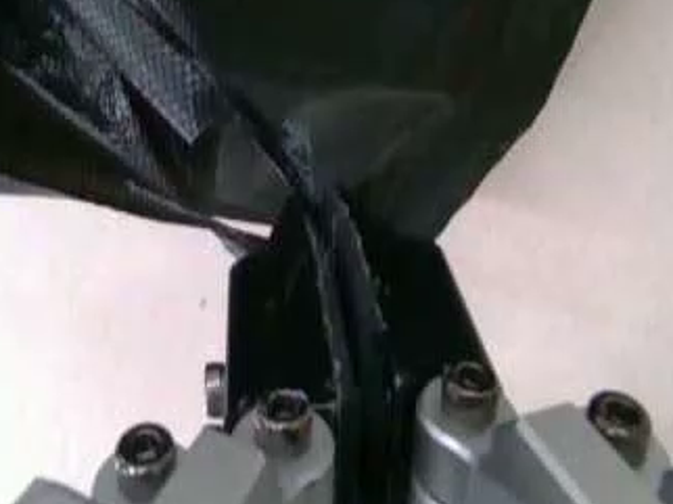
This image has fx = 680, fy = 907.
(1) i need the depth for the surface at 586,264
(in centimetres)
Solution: 43.9 centimetres.
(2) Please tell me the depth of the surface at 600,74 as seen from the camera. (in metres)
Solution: 0.355 metres.
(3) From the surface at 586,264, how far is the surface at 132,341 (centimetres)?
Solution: 28.9 centimetres.
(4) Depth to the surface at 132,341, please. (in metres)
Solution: 0.441 metres.
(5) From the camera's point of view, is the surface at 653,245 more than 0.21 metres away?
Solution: Yes.
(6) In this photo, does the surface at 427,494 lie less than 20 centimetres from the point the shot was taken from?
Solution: Yes.
